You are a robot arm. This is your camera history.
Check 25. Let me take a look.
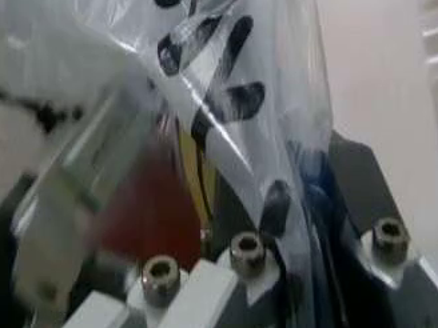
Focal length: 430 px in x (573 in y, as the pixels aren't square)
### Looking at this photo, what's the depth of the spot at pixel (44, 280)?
Roughly 18.4 centimeters.

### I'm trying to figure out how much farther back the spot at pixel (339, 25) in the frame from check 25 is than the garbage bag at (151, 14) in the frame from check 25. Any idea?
Roughly 33.1 centimeters.

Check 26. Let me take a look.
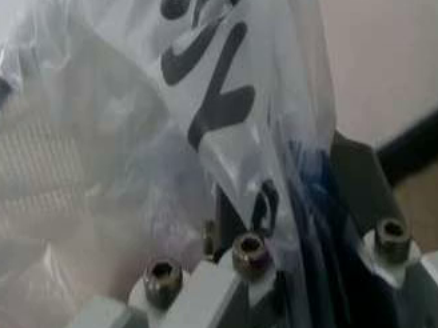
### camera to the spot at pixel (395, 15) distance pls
Roughly 38.6 centimeters.

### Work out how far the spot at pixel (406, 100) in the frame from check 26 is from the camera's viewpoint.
Roughly 44.0 centimeters.

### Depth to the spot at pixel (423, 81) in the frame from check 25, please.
Roughly 42.0 centimeters.

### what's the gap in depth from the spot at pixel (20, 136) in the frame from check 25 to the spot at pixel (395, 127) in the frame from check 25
Roughly 25.4 centimeters.

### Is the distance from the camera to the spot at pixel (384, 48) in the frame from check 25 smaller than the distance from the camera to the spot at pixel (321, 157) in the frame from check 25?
No.

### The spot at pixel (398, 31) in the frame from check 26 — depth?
Roughly 39.5 centimeters.

